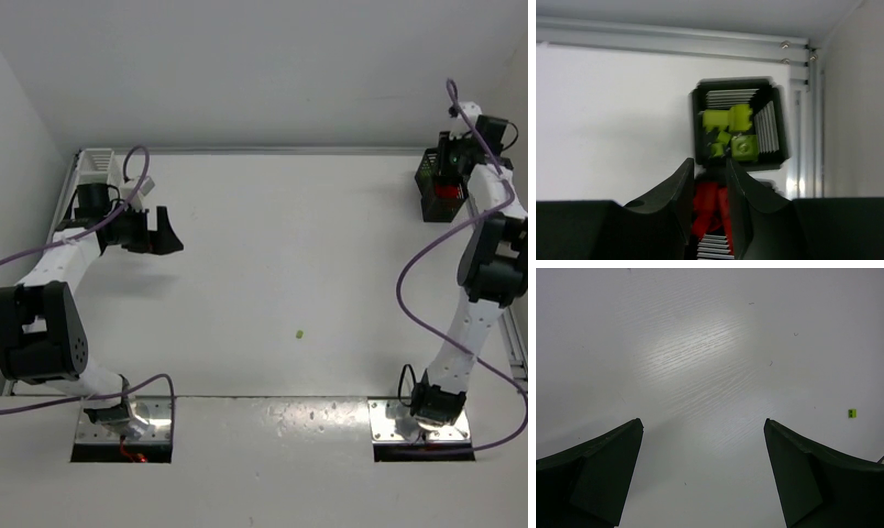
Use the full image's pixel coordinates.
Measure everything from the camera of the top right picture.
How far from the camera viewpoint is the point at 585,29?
315 mm

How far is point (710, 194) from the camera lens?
208 mm

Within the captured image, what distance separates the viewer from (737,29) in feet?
1.091

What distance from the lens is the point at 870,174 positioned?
0.245 meters

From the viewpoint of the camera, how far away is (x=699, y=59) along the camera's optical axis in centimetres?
30.7

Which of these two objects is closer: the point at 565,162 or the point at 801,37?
the point at 565,162

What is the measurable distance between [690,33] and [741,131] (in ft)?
0.554

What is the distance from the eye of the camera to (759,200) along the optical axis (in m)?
0.077

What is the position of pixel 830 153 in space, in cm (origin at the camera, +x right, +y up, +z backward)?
(17.6, -3.2, -32.1)

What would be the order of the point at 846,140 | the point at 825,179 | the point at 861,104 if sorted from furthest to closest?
1. the point at 825,179
2. the point at 846,140
3. the point at 861,104

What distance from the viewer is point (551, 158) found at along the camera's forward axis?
0.281 metres

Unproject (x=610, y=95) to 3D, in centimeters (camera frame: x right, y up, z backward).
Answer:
(-14.3, 5.1, -29.5)

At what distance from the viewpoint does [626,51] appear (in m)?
0.305

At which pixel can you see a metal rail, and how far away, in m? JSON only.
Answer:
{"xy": [672, 46], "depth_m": 0.314}

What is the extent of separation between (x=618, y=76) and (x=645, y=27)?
0.285 ft

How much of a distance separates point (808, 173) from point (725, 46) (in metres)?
0.226

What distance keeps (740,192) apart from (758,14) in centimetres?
29.2
